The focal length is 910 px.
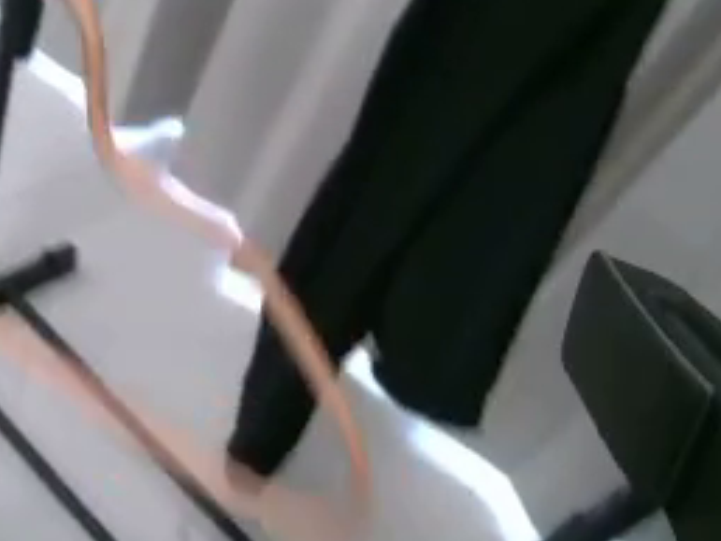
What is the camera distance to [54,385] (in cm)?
118.2

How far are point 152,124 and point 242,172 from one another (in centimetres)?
20.9

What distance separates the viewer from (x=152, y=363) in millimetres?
1271

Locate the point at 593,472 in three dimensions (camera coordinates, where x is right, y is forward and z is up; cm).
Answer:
(31.3, 132.9, -28.1)

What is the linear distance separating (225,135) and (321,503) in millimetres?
579

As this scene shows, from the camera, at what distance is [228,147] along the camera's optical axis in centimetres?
142.5

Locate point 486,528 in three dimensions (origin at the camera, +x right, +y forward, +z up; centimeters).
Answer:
(17.4, 134.5, -37.1)

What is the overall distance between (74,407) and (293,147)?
49.0 cm

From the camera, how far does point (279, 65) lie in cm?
131.5

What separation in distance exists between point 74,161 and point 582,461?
35.50 inches

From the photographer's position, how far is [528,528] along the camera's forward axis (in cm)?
137.7

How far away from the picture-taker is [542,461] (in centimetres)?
138.7

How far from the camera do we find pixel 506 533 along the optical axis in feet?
4.436

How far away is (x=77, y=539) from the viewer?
105.9cm

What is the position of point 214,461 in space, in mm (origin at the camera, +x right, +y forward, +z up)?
(-200, 1220, -262)

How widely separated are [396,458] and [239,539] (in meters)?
0.292

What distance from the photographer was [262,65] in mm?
1326
